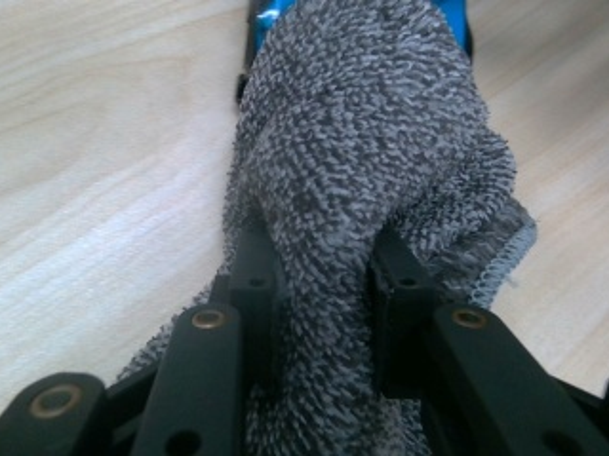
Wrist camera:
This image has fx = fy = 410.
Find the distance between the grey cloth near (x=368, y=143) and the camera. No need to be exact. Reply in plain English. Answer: The estimated depth of the grey cloth near (x=368, y=143) from the camera is 0.08 m.
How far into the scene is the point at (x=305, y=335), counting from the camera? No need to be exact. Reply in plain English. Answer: The depth of the point at (x=305, y=335) is 0.07 m.
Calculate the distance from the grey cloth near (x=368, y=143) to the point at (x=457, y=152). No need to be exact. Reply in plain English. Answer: Measured in 3D, the distance from the grey cloth near (x=368, y=143) to the point at (x=457, y=152) is 0.02 m.
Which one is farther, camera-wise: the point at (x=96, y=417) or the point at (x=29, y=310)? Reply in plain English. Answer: Comparing the point at (x=29, y=310) and the point at (x=96, y=417), the more distant object is the point at (x=29, y=310).
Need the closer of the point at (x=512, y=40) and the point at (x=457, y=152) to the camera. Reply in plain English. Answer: The point at (x=512, y=40) and the point at (x=457, y=152) differ in depth, and the closer of them is the point at (x=457, y=152).
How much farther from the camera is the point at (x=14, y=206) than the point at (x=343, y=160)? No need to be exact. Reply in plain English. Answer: From the viewpoint, the point at (x=14, y=206) is farther than the point at (x=343, y=160) by approximately 0.03 m.
